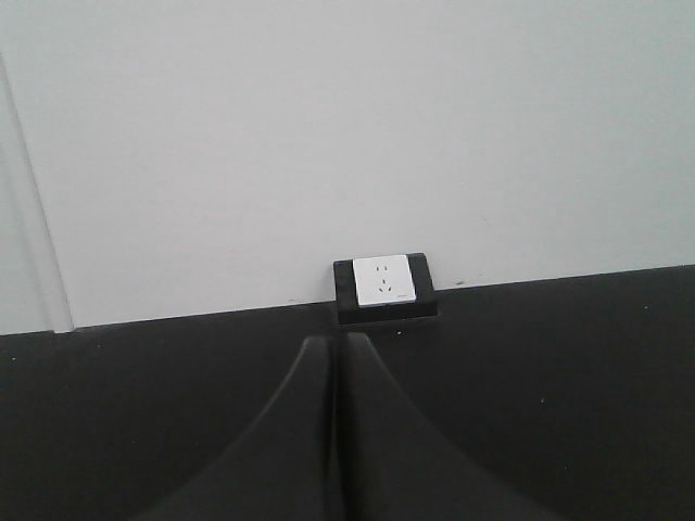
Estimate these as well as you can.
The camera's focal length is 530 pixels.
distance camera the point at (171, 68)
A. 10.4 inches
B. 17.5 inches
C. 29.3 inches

C. 29.3 inches

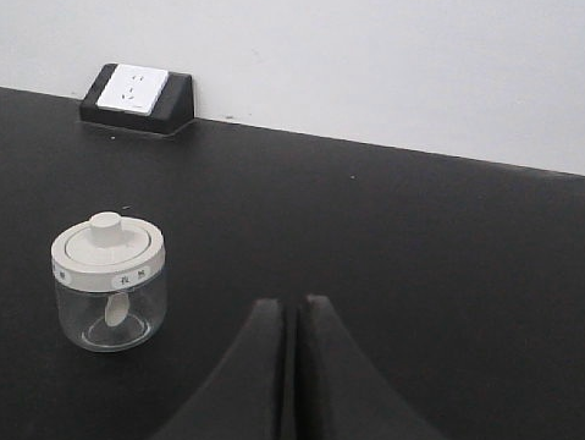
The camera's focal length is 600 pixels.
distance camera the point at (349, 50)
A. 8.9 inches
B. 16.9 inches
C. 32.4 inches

C. 32.4 inches

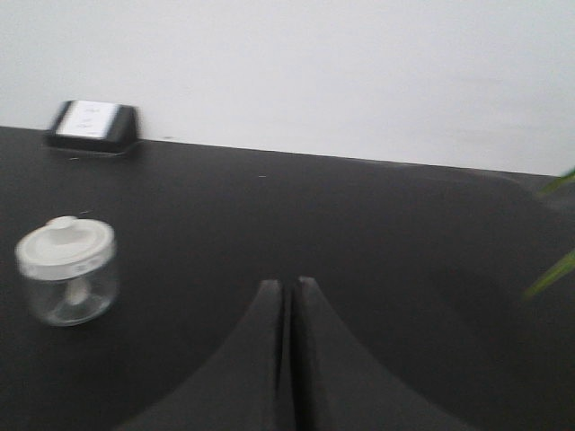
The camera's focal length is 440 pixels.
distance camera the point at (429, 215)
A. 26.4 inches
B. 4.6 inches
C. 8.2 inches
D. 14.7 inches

A. 26.4 inches

